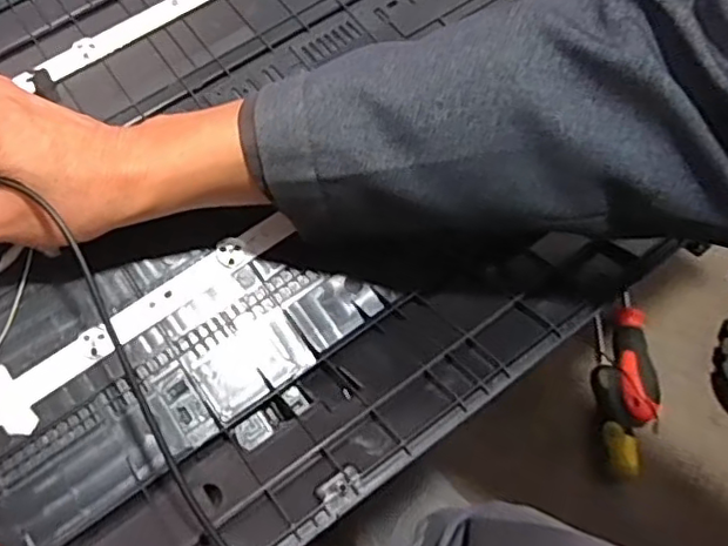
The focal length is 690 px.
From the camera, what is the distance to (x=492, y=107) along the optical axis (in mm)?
294

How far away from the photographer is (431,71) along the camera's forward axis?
0.30 metres

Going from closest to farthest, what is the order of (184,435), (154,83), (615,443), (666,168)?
(666,168) < (184,435) < (154,83) < (615,443)

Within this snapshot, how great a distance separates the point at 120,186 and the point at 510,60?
17.8 centimetres

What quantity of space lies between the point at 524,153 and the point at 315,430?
0.16 meters

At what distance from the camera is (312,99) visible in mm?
308

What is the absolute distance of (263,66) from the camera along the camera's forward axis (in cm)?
41.2

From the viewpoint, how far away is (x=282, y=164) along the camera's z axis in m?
0.31

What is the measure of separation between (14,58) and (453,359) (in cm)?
30.6

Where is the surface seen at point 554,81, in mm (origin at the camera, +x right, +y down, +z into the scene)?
(73, -79, 295)

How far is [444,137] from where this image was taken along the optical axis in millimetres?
299

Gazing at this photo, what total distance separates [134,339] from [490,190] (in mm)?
188

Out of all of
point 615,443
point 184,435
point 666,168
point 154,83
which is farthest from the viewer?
point 615,443

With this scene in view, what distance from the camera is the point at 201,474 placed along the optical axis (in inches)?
12.95

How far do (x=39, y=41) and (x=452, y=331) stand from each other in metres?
0.30

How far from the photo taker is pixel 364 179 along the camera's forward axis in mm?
308

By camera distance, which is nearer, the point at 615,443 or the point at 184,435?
the point at 184,435

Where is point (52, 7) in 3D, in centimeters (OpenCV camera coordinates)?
(-19.9, -17.1, 39.4)

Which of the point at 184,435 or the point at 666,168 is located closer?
the point at 666,168

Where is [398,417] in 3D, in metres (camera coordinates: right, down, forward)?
(0.011, 0.063, 0.345)

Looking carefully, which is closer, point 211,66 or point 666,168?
point 666,168

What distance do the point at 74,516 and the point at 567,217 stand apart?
25.6cm

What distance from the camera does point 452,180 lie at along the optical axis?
30.6 cm
